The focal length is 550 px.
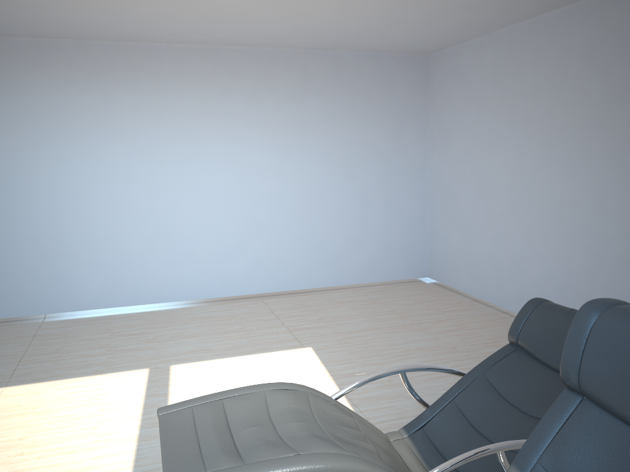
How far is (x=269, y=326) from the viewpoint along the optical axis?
552cm

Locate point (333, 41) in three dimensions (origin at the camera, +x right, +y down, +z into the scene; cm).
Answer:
(20, -215, 601)

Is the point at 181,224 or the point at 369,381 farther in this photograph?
the point at 181,224

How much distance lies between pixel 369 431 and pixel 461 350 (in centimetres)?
252

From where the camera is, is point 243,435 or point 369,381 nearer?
point 243,435

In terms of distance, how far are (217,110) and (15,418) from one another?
12.5 feet

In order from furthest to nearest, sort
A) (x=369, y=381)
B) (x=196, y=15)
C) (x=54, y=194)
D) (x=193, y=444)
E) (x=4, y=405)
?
(x=54, y=194), (x=196, y=15), (x=4, y=405), (x=369, y=381), (x=193, y=444)

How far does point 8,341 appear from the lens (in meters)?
5.20

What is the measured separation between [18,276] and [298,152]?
133 inches

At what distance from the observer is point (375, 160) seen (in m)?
6.89

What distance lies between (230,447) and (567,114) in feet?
13.8

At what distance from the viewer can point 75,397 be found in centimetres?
394

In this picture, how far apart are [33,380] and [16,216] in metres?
2.19

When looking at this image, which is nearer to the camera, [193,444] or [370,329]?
[193,444]

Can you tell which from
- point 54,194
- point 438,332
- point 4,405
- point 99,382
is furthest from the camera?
point 54,194

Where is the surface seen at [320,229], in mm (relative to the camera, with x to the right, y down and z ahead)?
(65, -80, 6784)

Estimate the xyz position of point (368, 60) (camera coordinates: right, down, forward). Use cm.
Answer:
(65, -215, 668)

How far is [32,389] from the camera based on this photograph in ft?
13.5

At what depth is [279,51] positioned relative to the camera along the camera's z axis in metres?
6.33

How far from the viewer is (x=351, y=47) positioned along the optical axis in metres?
6.38

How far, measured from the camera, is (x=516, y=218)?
5.53 metres

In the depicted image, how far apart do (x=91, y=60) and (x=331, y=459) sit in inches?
208

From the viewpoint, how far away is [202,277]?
21.0ft
